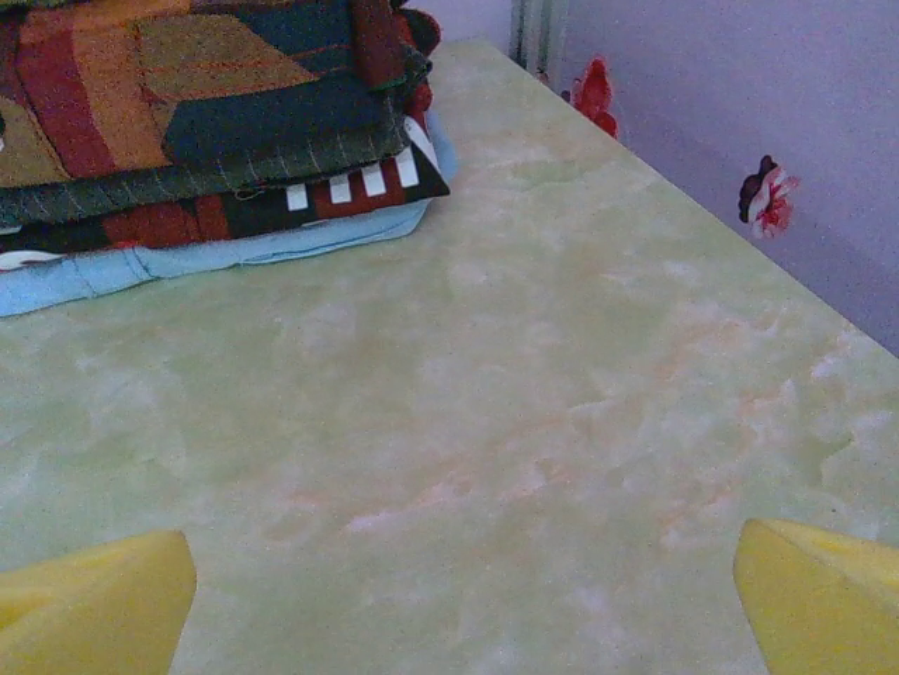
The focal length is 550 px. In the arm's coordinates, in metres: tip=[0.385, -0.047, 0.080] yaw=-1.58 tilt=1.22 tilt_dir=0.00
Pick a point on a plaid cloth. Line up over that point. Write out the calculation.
Plaid cloth: at (117, 85)
Spot straight below the gripper: (469, 664)
Gap right in the picture ~ -0.104 m
Gap up in the picture ~ 0.134 m
Picture right, in the arm's axes = (cos(yaw), sin(yaw)) = (cos(-1.58), sin(-1.58)) = (-0.009, -1.000)
Picture up, in the arm's axes = (-sin(yaw), cos(yaw)) = (1.000, -0.009)
Move = gap right * picture right + gap up * picture up = -0.104 * (-0.009, -1.000) + 0.134 * (1.000, -0.009) = (0.135, 0.103) m
Target = tip + move = (0.385, -0.047) + (0.135, 0.103) = (0.520, 0.056) m
Distance to move = sqrt(0.135**2 + 0.103**2) = 0.170 m
Lined up before moving (within 0.02 m)? 0.170 >= 0.02, so no
